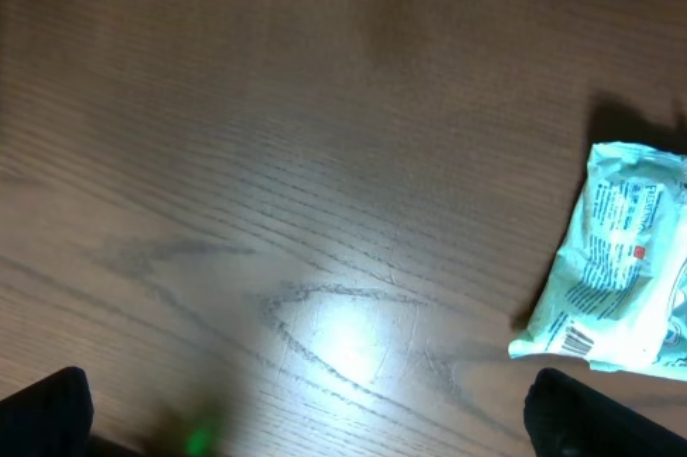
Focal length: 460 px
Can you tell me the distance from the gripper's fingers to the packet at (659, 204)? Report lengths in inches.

7.7 inches.

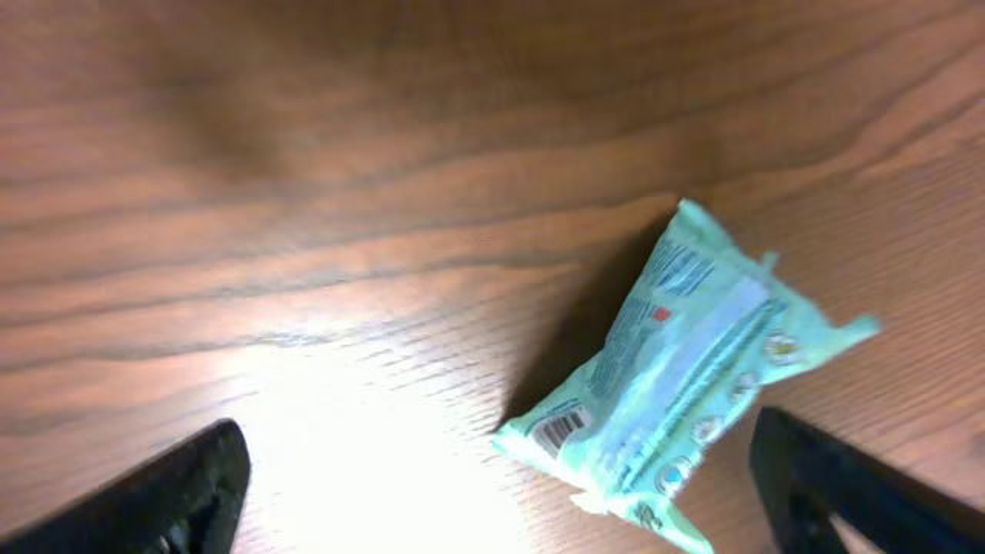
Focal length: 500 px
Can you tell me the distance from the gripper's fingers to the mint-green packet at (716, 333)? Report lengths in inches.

3.8 inches.

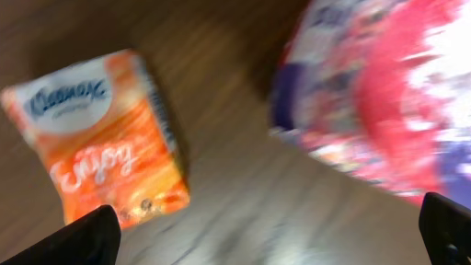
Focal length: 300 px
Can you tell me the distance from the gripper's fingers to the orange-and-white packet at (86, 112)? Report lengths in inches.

3.3 inches.

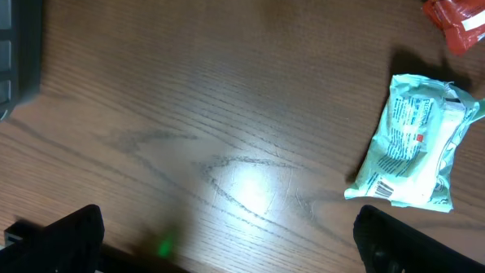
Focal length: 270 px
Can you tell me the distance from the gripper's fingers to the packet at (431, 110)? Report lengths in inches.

7.4 inches.

